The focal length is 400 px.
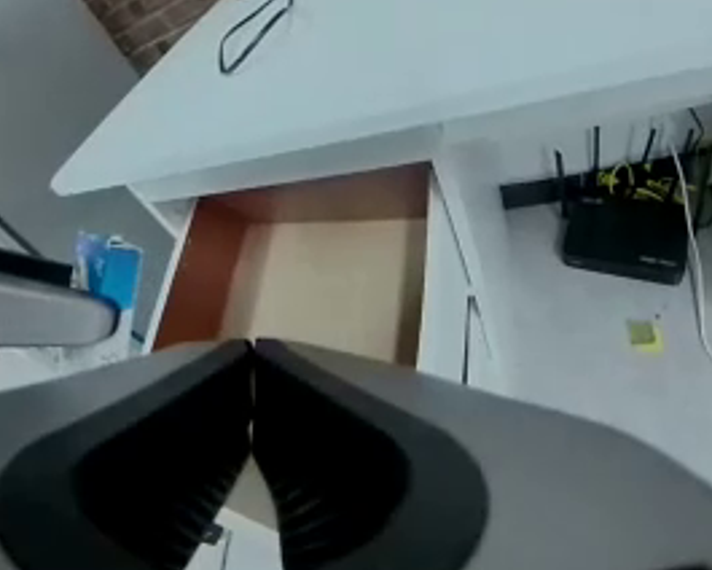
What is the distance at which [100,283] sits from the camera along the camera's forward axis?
0.635ft

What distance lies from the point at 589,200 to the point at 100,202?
1.084 meters

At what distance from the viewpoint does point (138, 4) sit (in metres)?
0.678

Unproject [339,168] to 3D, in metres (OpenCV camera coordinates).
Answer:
(-0.011, -0.089, 0.306)

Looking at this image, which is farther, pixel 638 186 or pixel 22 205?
pixel 638 186

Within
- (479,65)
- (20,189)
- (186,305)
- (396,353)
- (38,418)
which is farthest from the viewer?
(20,189)

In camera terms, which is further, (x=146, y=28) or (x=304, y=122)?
(x=146, y=28)

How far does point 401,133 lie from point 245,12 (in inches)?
12.25

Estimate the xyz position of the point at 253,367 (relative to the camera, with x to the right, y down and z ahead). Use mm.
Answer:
(-26, 22, 108)

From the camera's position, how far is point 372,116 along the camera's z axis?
190 mm

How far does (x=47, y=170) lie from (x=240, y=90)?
1.933ft

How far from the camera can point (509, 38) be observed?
18.1cm

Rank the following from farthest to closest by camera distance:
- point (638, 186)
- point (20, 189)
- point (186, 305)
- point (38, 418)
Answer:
1. point (638, 186)
2. point (20, 189)
3. point (186, 305)
4. point (38, 418)

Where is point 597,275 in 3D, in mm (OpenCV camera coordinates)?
(512, 5, 859)

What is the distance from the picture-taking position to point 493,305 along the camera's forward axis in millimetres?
505

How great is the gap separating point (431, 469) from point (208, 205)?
463mm

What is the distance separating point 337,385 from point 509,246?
96.1cm

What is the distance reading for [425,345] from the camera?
0.311m

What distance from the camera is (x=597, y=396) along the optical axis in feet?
2.469

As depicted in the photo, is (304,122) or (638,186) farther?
(638,186)

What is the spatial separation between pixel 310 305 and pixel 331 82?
0.288 meters

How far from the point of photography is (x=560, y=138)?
811mm

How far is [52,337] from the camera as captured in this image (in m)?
0.168
